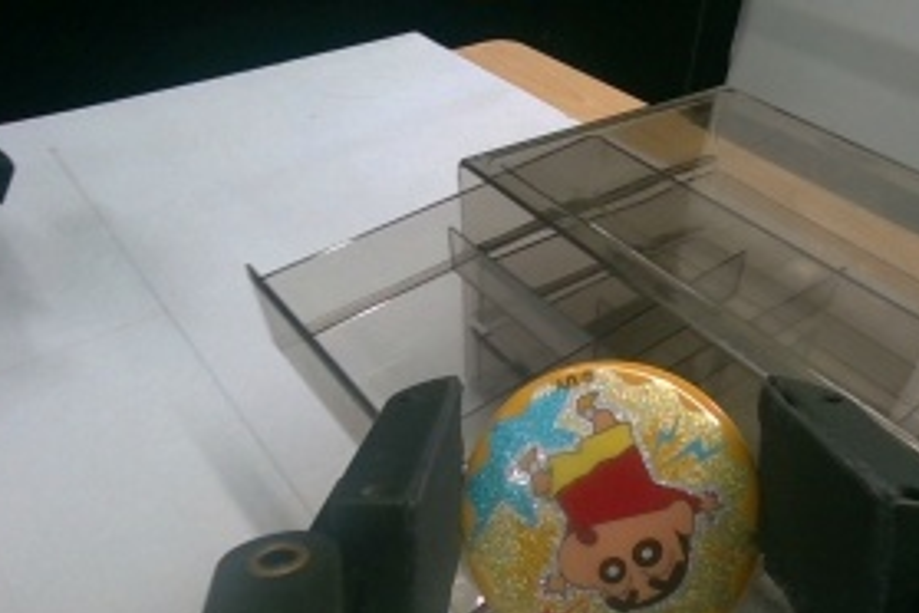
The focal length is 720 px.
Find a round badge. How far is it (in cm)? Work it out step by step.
Pixel: (611, 499)
Edge pixels: (462, 515), (755, 515)
Span in the image = 755 - 462 = 293 px
Real span ≈ 3.7 cm
Distance from the camera = focal length * real span / span in the image = 720 * 3.7 / 293 = 9.1 cm
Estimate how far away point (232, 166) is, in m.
0.427
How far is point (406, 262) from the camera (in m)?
0.230
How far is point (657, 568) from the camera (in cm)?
8.6
